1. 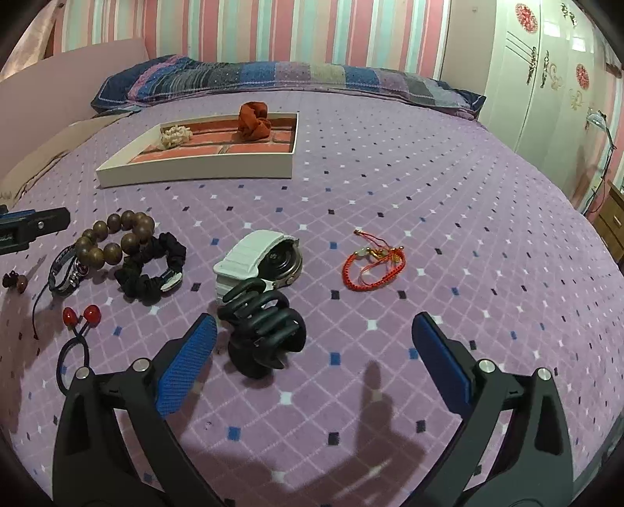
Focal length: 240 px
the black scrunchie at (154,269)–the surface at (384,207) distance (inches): 9.6
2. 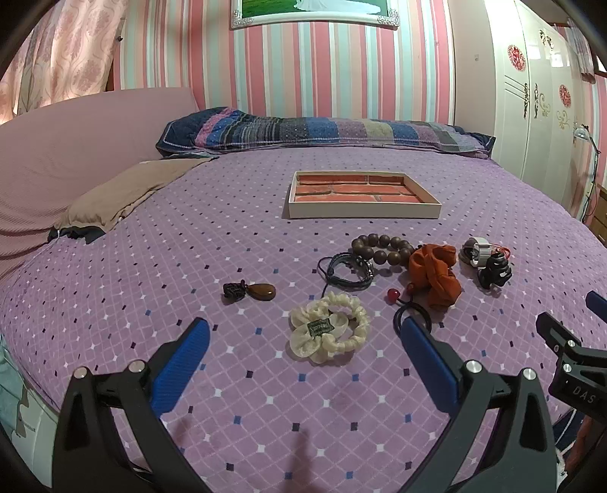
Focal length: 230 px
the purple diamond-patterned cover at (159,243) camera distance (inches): 15.8
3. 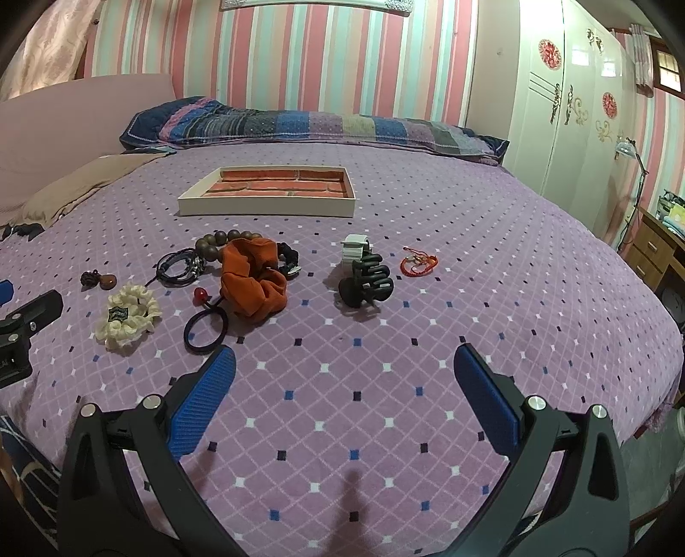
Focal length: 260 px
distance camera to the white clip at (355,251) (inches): 10.7
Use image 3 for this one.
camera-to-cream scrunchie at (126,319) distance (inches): 8.0
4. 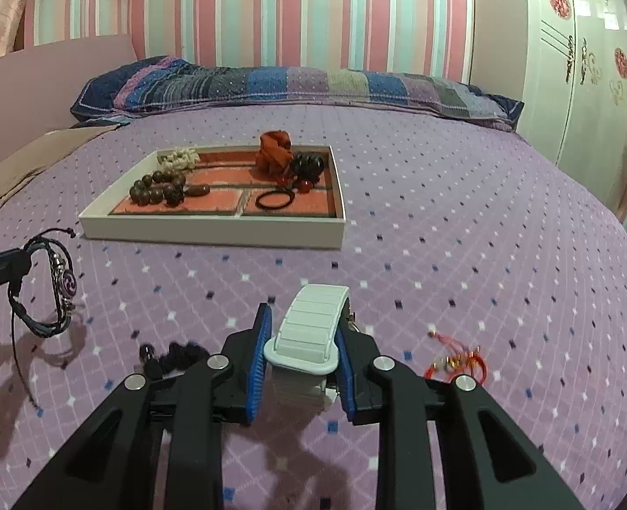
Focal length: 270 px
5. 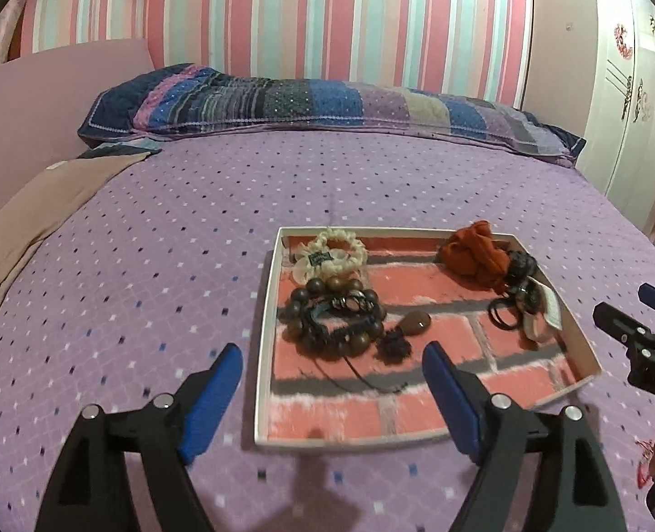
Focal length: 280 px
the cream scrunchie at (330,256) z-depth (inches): 12.3
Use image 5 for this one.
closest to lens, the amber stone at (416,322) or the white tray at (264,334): white tray
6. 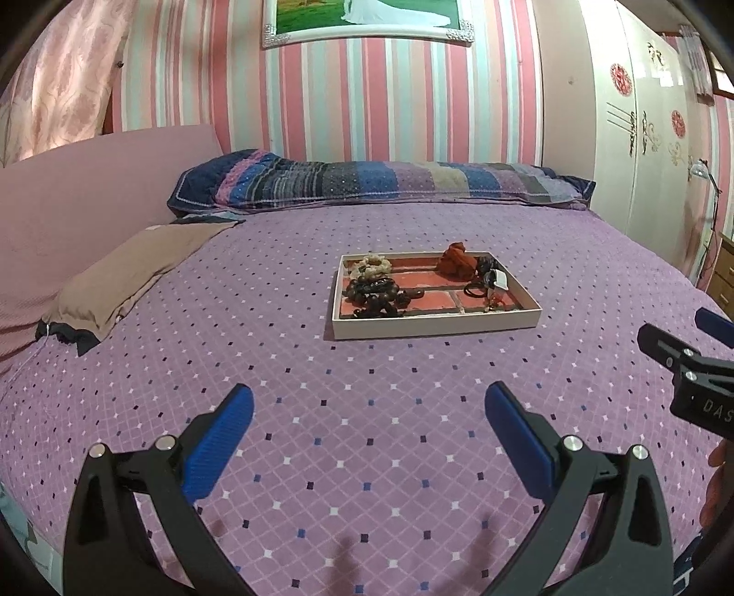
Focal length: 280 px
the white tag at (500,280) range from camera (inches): 18.0
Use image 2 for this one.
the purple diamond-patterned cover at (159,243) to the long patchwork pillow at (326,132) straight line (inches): 42.4
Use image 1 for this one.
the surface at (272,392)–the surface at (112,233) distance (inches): 9.4
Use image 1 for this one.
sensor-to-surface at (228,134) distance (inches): 16.9
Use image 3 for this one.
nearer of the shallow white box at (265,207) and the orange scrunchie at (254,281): orange scrunchie
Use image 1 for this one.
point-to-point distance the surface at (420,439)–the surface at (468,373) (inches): 3.1
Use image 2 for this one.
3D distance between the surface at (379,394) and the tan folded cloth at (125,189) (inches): 36.6
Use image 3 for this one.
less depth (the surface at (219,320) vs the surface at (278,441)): surface at (278,441)
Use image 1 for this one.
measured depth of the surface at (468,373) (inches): 2.4
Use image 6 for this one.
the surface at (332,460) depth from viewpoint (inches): 9.5
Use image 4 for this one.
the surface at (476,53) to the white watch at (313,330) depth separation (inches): 41.8
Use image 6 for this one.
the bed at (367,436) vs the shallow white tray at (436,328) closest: bed
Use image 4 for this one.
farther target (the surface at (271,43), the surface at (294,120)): surface at (271,43)
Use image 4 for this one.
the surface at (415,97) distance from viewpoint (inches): 37.4
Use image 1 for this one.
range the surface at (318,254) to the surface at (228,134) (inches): 14.5
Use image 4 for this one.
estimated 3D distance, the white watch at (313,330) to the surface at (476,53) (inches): 77.9
